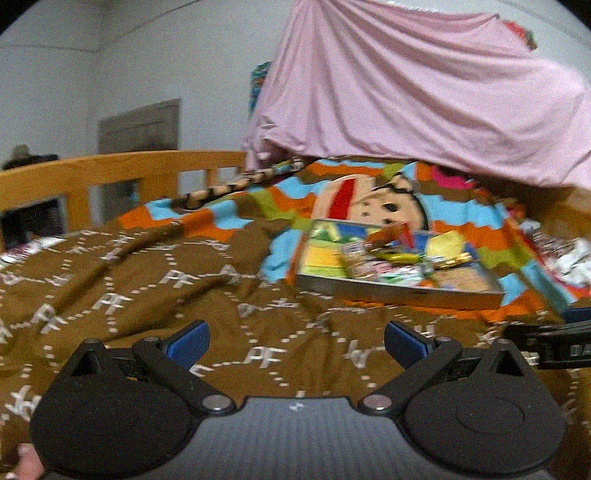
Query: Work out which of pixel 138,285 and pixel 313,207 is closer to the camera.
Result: Pixel 138,285.
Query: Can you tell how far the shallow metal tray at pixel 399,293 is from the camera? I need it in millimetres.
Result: 371 mm.
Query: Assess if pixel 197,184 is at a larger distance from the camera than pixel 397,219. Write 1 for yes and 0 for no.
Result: 1
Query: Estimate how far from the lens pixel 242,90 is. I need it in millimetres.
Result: 1197 mm.
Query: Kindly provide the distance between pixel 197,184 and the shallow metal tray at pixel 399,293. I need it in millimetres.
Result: 1345 mm.
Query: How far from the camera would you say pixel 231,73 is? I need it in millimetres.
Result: 1183 mm.
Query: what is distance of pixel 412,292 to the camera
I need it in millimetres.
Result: 368 mm.
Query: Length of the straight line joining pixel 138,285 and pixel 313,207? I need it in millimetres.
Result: 490 mm.
